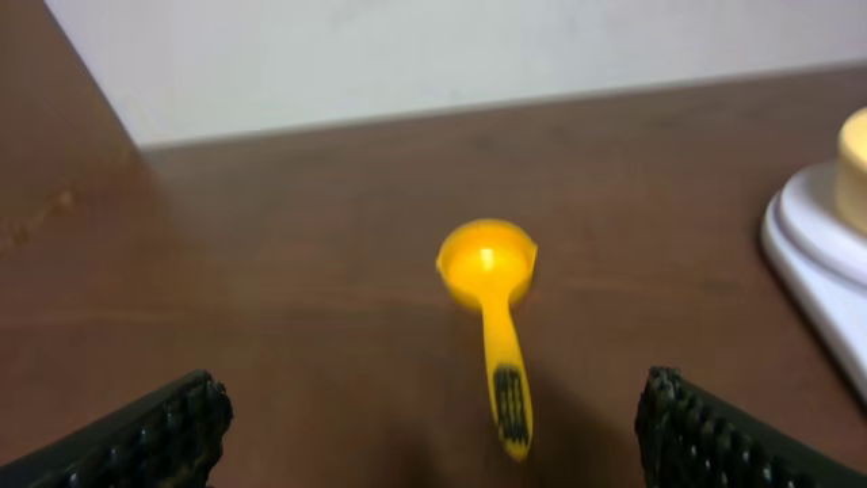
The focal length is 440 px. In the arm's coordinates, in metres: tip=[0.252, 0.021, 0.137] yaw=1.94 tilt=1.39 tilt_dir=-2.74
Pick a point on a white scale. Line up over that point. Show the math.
White scale: at (814, 241)
Spot straight below the gripper: below the image
Error right in the image ≈ 0.210 m
Error up in the image ≈ 0.151 m
Image right, in the arm's axes = (cos(yaw), sin(yaw)) = (cos(1.94), sin(1.94)) = (-0.361, 0.933)
Image up, in the arm's axes = (-sin(yaw), cos(yaw)) = (-0.933, -0.361)
Move = error right × image right + error up × image up = 0.210 × (-0.361, 0.933) + 0.151 × (-0.933, -0.361) = (-0.217, 0.141) m
Target = tip + move = (0.252, 0.021) + (-0.217, 0.141) = (0.035, 0.162) m
Length of the move = √((-0.217)² + 0.141²) = 0.259 m
Lined up before moving (within 0.02 m)? 0.259 ≥ 0.02, so no
